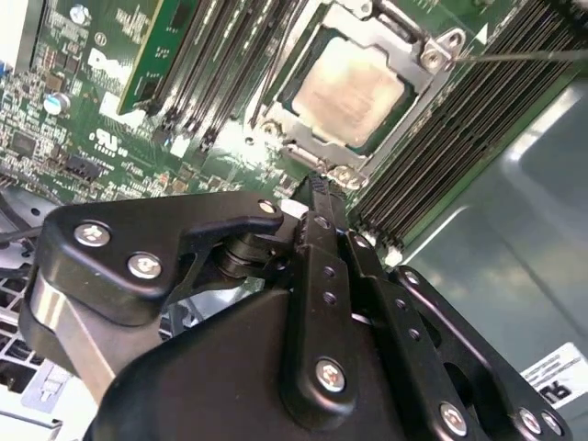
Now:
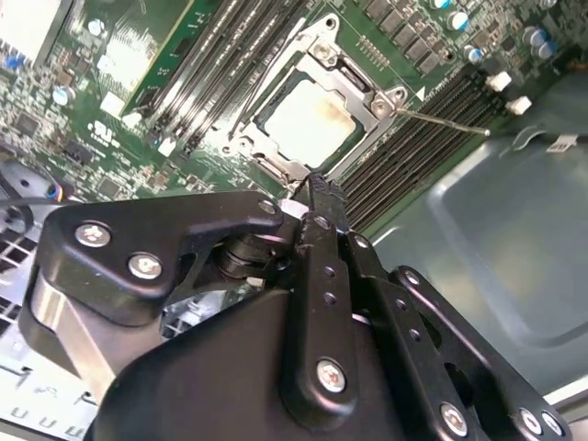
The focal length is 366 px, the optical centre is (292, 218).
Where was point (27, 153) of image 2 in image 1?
[29, 178]
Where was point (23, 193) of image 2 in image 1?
[33, 222]
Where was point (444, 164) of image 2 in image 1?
[518, 122]
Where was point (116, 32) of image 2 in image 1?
[103, 17]
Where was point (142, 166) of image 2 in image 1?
[157, 174]
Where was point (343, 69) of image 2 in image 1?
[381, 16]
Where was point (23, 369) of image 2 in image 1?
[54, 421]
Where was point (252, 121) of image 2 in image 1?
[276, 101]
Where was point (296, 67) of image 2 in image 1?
[322, 24]
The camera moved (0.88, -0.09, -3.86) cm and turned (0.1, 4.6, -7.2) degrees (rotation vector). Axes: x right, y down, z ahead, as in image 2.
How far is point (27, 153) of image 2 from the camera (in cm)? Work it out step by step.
Same point in image 1: (29, 178)
Lens distortion: small
Without the rotation = (29, 178) rotated by (-0.1, -4.6, 7.2) degrees = (-11, 139)
Shift in x = -11 − 27 = -38 px
Pixels from centre = -11 − 292 = -303 px
Depth = (focal length × move right − pixels from centre × move ahead) / shift = (366 × 0.88 − (-303) × (-3.86)) / (-38) = (322.08 − 1169.58) / (-38) = -847.5 / (-38) = 22.3 cm
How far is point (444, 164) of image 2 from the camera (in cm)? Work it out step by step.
Same point in image 1: (518, 122)
Lens distortion: small
Without the rotation = (518, 122) rotated by (-0.1, -4.6, 7.2) degrees = (489, 153)
Shift in x = 489 − 444 = 45 px
Pixels from centre = 489 − 292 = 197 px
Depth = (focal length × move right − pixels from centre × move ahead) / shift = (366 × 0.88 − 197 × (-3.86)) / 45 = (322.08 − (-760.42)) / 45 = 1082.5 / 45 = 24.1 cm
